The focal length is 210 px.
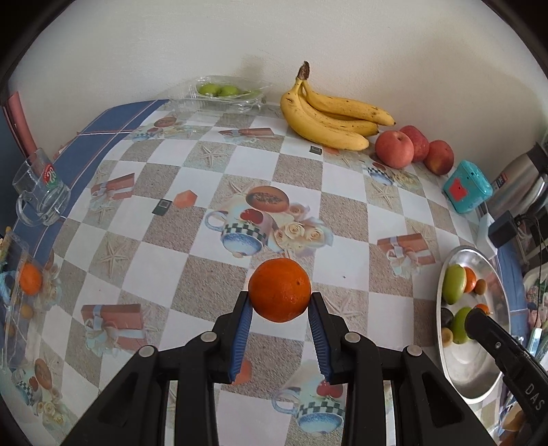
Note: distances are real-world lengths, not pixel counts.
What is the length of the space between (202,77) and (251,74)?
0.12 metres

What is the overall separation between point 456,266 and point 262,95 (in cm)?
40.1

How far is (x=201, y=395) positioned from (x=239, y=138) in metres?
0.34

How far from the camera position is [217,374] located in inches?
2.42

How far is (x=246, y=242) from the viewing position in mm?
227

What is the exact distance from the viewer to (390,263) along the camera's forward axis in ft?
0.76

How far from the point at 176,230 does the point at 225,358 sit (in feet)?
0.63

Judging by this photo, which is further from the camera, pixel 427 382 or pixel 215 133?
pixel 215 133

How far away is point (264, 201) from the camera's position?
256 millimetres

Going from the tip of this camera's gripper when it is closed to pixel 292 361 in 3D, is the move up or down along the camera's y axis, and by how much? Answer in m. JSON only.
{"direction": "down", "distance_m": 0.075}

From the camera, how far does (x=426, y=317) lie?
0.20 m

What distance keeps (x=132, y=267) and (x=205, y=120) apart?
0.30 meters

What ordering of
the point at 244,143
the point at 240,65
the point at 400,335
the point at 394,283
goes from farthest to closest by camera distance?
the point at 240,65, the point at 244,143, the point at 394,283, the point at 400,335

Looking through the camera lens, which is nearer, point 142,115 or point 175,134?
point 175,134

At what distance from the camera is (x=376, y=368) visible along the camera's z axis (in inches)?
2.21

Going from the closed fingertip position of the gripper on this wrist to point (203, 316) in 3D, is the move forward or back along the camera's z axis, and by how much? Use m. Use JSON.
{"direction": "forward", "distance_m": 0.051}

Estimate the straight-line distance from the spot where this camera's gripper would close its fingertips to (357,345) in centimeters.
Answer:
6.8

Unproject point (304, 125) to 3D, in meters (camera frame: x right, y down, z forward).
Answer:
(0.044, -0.192, 0.308)

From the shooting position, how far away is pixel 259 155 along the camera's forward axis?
0.29 meters

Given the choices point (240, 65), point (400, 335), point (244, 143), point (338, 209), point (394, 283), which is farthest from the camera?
point (240, 65)

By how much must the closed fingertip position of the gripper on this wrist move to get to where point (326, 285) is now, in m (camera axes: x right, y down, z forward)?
(0.052, 0.012, 0.081)

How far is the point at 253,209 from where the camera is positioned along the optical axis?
0.25 metres

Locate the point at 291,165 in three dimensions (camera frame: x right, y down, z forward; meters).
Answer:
(0.021, -0.110, 0.289)

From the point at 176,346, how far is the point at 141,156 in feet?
0.95

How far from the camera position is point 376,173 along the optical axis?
1.015 feet

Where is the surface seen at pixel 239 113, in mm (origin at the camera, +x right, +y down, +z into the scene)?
(-77, -257, 363)
